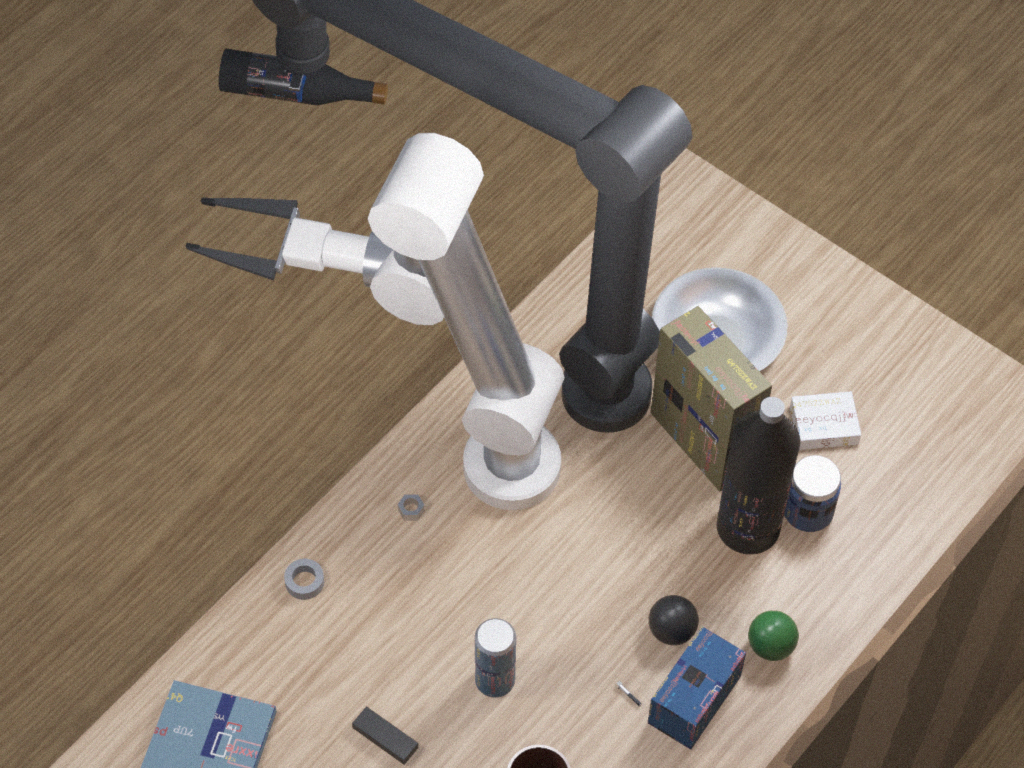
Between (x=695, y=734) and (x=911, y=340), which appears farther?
(x=911, y=340)

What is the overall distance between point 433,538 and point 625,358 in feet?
1.178

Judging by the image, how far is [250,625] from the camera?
9.975 ft

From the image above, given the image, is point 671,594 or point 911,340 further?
point 911,340

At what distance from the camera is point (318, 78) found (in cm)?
315.3

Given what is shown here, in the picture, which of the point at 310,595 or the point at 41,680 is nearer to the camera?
the point at 310,595

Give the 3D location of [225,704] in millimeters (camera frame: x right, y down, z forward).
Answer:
(-372, 416, 2960)

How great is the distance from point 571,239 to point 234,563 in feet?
2.932

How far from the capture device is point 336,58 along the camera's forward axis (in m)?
4.454

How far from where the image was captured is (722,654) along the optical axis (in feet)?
9.649

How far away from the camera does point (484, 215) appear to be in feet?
13.959

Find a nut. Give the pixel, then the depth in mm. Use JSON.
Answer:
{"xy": [411, 514], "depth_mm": 3114}

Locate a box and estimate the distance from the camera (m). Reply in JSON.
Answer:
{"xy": [696, 687], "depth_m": 2.916}

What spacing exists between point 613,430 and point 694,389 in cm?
19.0

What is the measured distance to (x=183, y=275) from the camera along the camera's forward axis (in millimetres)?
4175

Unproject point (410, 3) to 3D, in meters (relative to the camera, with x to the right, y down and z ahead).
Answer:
(-0.128, -0.481, 2.885)

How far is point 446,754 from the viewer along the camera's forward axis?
2945mm

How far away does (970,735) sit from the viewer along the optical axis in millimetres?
3596

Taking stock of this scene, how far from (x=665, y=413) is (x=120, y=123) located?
162.0 cm
